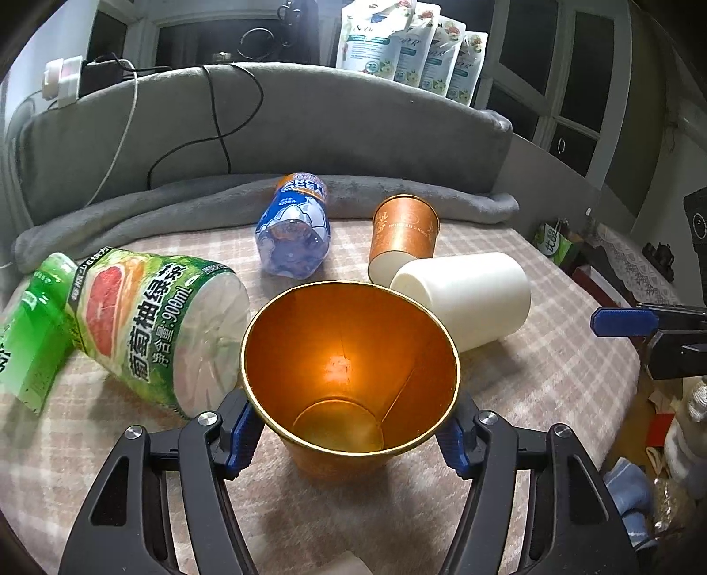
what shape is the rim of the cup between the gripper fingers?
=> It's round, with the cup narrowing toward its base.
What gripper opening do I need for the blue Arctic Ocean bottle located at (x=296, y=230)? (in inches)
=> Around 2.4 inches across.
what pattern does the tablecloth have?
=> a pale checked plaid
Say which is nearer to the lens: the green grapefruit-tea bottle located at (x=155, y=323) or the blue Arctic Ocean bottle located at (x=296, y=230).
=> The green grapefruit-tea bottle.
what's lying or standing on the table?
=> bottles, cups and a green box-like item
